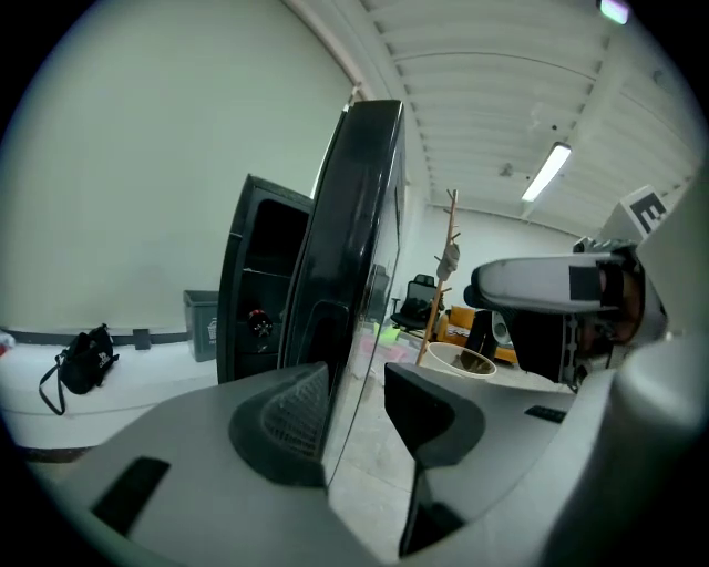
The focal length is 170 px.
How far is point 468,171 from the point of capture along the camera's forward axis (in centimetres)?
209.0

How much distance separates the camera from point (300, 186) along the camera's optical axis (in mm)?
950

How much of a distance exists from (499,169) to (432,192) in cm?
172.2

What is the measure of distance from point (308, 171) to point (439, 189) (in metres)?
2.987

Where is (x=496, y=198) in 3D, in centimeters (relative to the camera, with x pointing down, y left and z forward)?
(-155.6, -263.1, 244.0)

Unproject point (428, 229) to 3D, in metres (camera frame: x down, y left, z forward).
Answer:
(-1.096, -1.509, 3.353)

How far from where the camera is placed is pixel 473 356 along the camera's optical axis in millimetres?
1335

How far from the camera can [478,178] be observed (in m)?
2.169

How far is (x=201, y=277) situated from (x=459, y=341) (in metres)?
3.076

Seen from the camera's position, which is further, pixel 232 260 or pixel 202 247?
pixel 202 247

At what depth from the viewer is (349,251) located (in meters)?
0.097

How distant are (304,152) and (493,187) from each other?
308.6cm

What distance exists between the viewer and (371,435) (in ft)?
2.625

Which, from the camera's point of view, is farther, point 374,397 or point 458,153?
point 458,153

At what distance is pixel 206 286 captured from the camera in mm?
641

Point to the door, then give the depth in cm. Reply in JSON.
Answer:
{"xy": [360, 256], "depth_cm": 9.7}

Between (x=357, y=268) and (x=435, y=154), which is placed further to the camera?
(x=435, y=154)

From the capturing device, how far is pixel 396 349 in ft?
5.944
